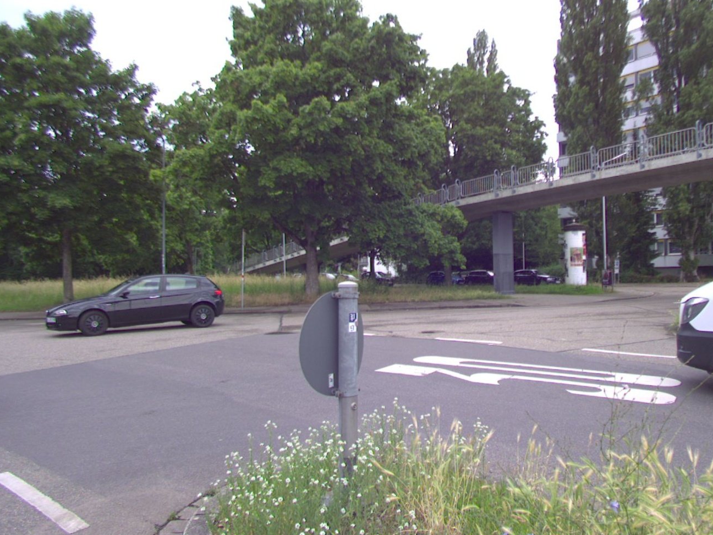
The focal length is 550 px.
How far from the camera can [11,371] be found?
9.04 m

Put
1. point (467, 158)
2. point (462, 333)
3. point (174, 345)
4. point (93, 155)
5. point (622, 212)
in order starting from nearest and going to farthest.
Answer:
point (174, 345) → point (462, 333) → point (93, 155) → point (467, 158) → point (622, 212)

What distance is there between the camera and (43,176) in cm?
2374

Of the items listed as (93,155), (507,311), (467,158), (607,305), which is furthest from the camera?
(467,158)

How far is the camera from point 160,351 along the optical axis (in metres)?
10.7

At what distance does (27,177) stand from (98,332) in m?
11.0

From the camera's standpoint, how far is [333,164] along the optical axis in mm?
20143

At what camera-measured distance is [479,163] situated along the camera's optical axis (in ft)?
132

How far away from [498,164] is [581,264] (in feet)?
27.3

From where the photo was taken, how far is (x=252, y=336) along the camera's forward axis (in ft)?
42.0

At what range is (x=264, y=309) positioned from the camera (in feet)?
79.9

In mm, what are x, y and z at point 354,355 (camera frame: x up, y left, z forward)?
(-1445, 25, 9336)

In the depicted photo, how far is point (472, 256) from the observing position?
56760 mm

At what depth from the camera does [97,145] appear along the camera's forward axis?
2296cm

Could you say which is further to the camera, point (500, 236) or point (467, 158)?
point (467, 158)

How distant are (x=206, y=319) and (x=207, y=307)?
38 cm

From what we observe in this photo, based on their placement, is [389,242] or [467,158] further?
[467,158]

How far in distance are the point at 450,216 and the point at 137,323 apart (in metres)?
16.3

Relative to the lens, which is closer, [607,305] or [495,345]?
[495,345]

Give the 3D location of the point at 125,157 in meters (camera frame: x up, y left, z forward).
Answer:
(4.13, 8.79, 22.14)

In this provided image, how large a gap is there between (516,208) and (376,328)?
16.7 metres

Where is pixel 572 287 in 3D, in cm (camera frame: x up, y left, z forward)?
(-114, -1273, 3118)

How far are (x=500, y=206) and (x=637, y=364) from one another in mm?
21526
